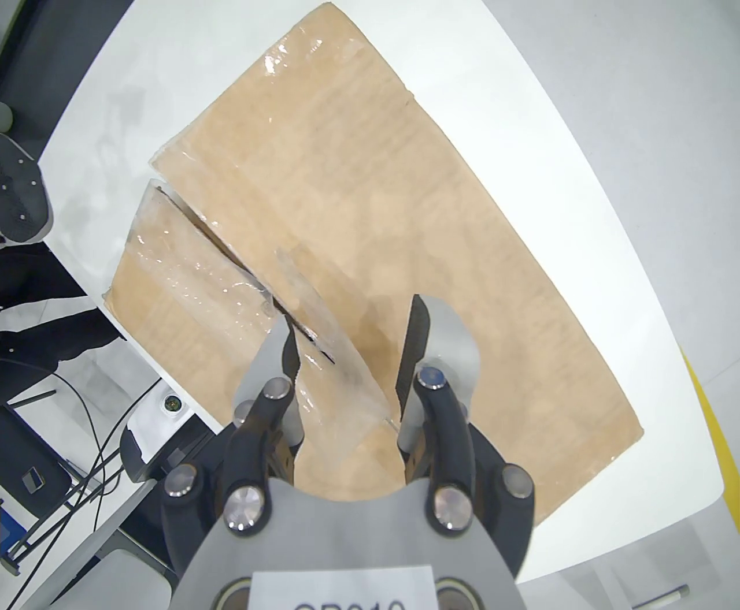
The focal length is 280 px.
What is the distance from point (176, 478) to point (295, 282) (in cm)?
12.2

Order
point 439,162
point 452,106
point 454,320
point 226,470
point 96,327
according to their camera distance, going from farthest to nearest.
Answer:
point 96,327, point 452,106, point 439,162, point 454,320, point 226,470

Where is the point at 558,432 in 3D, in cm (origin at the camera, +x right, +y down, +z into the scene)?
(13.0, 8.5, 17.5)

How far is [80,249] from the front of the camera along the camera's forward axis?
38.3 centimetres

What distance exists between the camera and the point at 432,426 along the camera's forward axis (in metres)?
0.073

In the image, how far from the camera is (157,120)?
32.1 centimetres

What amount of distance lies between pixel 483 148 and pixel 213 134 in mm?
251

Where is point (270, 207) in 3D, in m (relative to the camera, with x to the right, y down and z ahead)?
(-0.052, -0.055, 0.165)

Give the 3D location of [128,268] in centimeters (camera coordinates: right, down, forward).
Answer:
(-16.5, -2.4, 19.8)

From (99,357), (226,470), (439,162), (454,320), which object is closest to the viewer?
(226,470)

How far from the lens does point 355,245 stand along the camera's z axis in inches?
6.50

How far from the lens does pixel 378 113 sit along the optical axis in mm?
144

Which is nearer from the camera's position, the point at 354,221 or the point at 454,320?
the point at 454,320

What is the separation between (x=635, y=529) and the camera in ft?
1.219

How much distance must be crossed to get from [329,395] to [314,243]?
10.1 centimetres

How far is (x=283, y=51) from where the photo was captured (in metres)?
0.140

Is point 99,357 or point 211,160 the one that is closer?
point 211,160

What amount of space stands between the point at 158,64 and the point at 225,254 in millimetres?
309

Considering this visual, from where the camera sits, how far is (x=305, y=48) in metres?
0.139

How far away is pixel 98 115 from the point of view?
0.329 m

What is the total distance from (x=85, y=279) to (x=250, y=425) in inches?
19.33

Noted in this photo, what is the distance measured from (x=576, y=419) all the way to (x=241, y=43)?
45.9 centimetres

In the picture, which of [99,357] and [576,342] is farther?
[99,357]
